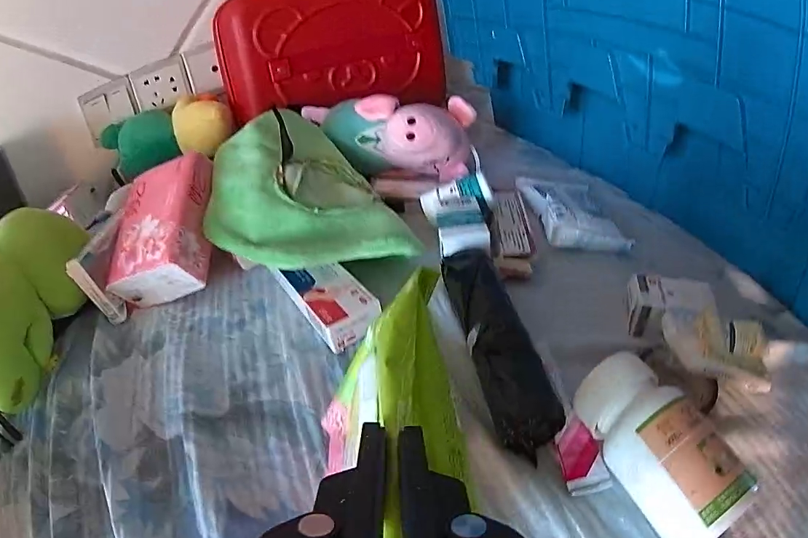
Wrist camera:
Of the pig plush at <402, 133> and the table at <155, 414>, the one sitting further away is the pig plush.
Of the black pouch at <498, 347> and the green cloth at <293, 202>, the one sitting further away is the green cloth.
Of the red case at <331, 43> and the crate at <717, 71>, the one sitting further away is the red case.
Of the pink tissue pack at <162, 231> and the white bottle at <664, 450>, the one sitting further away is the pink tissue pack.
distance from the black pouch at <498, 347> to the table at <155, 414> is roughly 0.219 m
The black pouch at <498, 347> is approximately 0.035 m in width.
